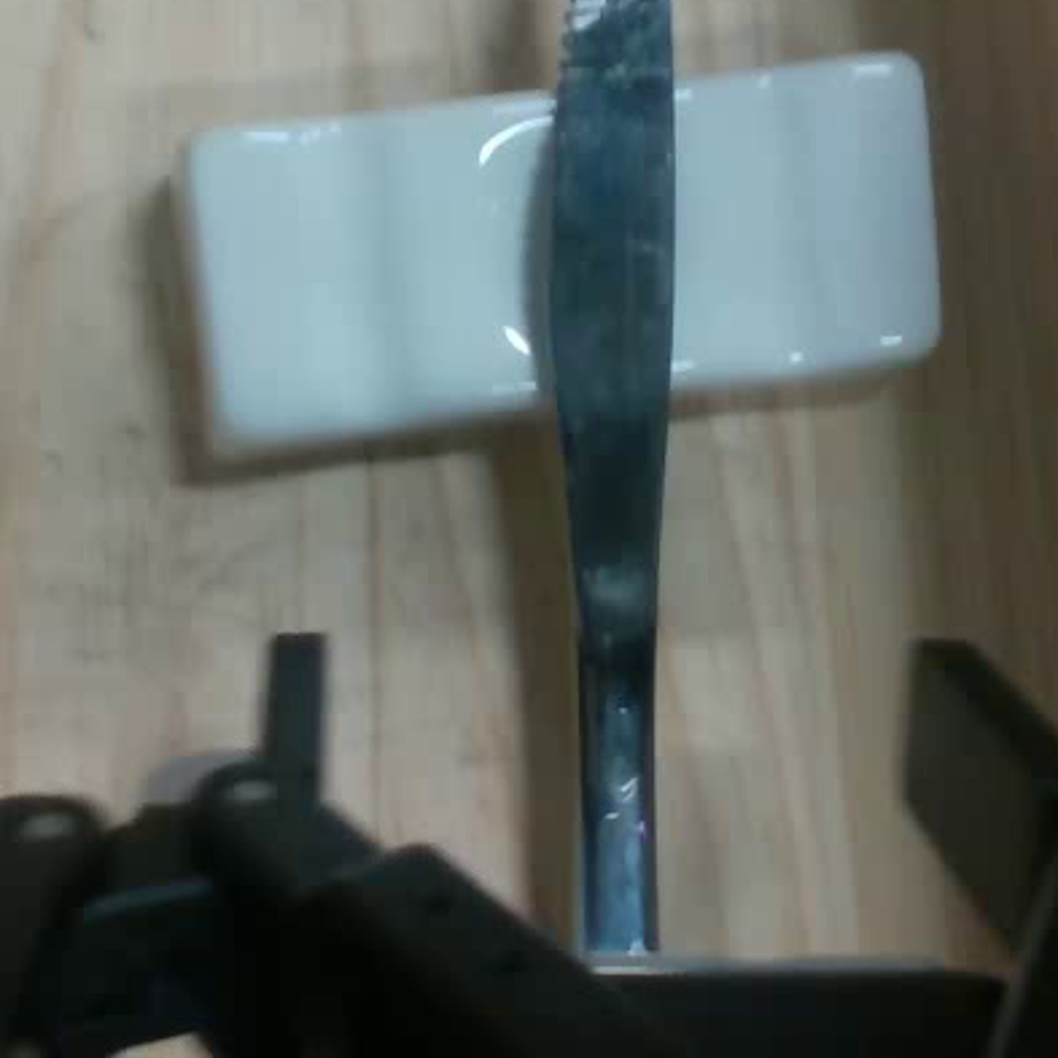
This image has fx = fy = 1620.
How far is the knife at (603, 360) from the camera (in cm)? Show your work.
Real size: about 1.7 cm
Opposite edges: (549, 360), (670, 362)
Size in the image = sqrt((670 - 549)^2 + (362 - 360)^2) = 121 px
Depth = focal length * real size / size in the image = 1620 * 1.7 / 121 = 22.8 cm
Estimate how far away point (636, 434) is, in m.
0.23
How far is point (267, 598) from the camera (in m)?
0.24
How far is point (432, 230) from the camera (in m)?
0.23
